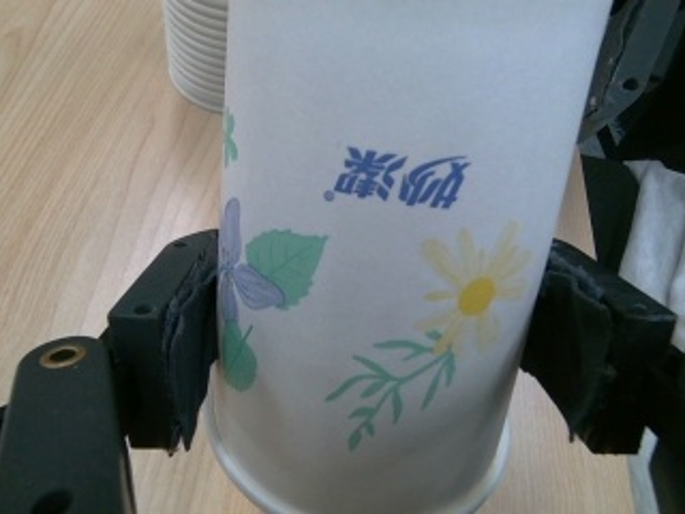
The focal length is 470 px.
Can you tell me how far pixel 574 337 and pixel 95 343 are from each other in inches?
3.10

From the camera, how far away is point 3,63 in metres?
0.244

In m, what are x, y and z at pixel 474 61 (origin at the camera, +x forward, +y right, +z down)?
(0.057, 0.016, -0.024)

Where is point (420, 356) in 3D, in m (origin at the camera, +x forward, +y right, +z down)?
(0.073, 0.012, 0.015)

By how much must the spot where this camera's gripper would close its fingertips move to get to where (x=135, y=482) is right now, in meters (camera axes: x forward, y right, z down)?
(0.052, -0.079, 0.080)

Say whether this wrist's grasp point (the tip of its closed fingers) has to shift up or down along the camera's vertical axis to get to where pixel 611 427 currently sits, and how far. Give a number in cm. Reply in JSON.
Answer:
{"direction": "down", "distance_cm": 2.6}

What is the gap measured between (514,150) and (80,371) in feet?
0.220

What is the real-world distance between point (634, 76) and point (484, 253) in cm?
8.3

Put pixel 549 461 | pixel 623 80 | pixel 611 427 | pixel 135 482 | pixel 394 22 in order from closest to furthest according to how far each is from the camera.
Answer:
pixel 394 22 → pixel 611 427 → pixel 623 80 → pixel 135 482 → pixel 549 461

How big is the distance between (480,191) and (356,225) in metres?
0.017

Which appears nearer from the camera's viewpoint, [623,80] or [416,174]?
[416,174]

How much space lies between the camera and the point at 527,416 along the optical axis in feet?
0.690

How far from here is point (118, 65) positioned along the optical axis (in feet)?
0.856

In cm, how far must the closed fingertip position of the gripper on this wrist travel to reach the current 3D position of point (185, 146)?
16.8

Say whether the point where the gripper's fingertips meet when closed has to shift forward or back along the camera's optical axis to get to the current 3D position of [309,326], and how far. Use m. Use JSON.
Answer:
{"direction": "back", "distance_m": 0.040}

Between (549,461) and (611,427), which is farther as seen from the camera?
(549,461)

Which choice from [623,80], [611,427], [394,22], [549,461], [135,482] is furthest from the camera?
[549,461]

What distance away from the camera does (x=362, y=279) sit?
0.068 m

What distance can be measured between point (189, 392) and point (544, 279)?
68 mm

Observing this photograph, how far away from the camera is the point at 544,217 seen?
2.86 inches

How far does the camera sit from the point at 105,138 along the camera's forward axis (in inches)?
9.24

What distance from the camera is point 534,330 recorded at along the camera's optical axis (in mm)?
94

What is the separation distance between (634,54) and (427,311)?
0.095 meters

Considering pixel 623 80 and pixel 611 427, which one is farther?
pixel 623 80

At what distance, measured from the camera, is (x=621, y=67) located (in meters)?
0.117

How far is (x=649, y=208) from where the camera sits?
0.986 ft

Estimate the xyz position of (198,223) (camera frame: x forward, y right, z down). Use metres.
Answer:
(0.222, -0.070, -0.016)
